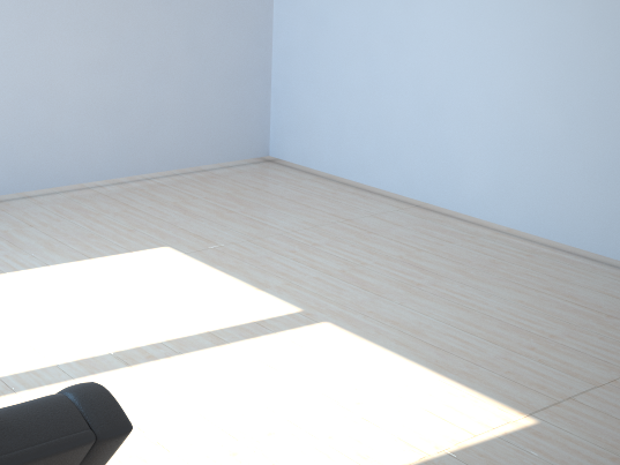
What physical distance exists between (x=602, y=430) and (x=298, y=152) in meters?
4.25

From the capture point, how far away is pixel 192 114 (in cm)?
757

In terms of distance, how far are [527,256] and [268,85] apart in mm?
2795

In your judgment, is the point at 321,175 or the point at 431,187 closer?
the point at 431,187

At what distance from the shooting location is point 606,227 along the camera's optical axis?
5.93m

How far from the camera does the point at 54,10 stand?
6.62 metres

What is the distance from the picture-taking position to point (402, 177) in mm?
7079

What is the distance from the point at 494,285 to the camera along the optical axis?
5538mm

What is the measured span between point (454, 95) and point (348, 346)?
251 cm

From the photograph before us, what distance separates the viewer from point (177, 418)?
12.9 ft

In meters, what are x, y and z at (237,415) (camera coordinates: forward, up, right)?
(3.97, -0.70, -0.28)

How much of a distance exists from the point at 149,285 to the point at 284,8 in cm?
320

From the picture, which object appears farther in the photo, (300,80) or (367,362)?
(300,80)

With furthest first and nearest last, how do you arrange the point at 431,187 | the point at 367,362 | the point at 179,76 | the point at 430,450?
the point at 179,76 > the point at 431,187 > the point at 367,362 > the point at 430,450

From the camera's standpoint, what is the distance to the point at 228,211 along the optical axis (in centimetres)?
670

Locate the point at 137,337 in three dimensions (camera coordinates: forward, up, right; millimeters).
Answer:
(4638, -476, -780)

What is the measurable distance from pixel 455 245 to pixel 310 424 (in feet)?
8.21

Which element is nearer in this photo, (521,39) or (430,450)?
(430,450)

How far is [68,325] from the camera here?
472cm

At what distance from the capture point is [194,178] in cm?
753

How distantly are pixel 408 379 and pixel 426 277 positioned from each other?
1315 mm

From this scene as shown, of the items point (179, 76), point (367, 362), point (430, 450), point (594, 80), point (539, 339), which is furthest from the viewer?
point (179, 76)

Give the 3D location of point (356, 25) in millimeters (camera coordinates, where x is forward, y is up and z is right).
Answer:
(7167, 1453, 326)
